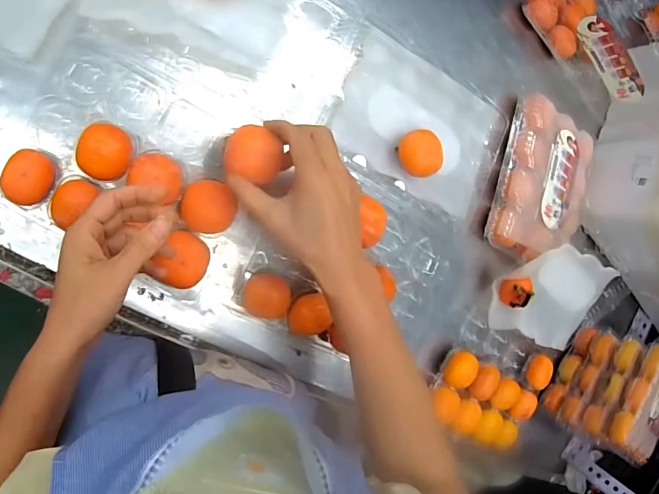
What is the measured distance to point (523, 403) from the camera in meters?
0.61

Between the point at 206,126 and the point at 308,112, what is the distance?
10.6 cm

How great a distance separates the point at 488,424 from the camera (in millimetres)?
586

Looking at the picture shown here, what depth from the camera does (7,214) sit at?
0.35 meters

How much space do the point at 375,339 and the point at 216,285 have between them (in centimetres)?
18.3

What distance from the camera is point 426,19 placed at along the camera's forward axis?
499 mm

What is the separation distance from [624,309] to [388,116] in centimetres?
64.8

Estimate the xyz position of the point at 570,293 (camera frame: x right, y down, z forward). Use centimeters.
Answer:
(35.6, 6.2, 60.6)

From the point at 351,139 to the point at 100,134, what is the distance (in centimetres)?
24.7

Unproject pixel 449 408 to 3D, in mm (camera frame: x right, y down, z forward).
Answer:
(161, 202, 554)

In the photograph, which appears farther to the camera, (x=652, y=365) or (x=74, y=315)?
(x=652, y=365)

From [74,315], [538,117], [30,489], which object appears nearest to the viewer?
[30,489]

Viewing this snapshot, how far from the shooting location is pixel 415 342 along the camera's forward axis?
553 millimetres

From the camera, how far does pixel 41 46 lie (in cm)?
33.7

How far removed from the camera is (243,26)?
410 millimetres

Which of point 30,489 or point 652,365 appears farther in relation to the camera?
point 652,365

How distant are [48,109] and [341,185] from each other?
0.913 feet

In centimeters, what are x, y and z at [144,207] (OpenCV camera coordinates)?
(-13.7, -3.1, 32.5)

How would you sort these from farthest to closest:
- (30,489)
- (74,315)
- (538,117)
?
(538,117) > (74,315) > (30,489)

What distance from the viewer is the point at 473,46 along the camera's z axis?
1.729 ft

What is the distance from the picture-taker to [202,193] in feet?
1.31

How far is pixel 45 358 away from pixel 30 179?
0.17 meters
